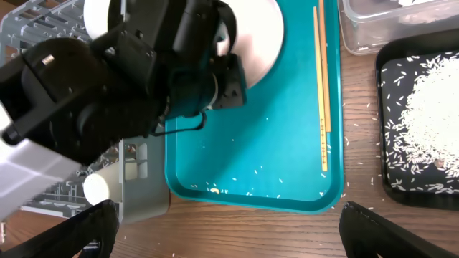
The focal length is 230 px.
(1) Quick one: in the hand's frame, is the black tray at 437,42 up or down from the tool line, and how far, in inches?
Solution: 2.0 inches up
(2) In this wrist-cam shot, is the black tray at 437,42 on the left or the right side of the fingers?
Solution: Right
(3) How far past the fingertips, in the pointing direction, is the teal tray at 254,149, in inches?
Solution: 10.0 inches
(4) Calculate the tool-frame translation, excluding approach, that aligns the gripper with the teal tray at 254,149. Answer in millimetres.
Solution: 41 millimetres to the right and 115 millimetres down
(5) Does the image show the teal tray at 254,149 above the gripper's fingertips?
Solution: Yes
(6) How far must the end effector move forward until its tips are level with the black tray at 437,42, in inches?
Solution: 8.2 inches
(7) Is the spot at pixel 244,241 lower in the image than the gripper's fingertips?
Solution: Yes
